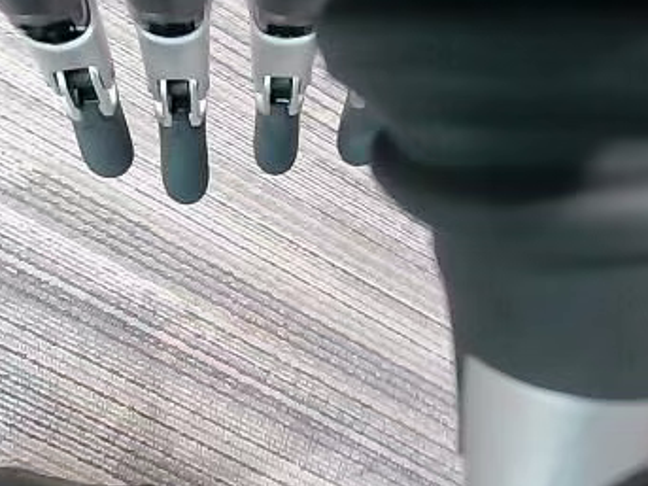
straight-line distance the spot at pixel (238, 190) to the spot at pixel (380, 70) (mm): 376
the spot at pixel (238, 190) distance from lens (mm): 423
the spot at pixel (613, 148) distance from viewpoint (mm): 53
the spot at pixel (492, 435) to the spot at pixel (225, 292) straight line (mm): 344
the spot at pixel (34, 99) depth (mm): 376
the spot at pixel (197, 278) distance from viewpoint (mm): 394
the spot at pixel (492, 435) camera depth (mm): 67
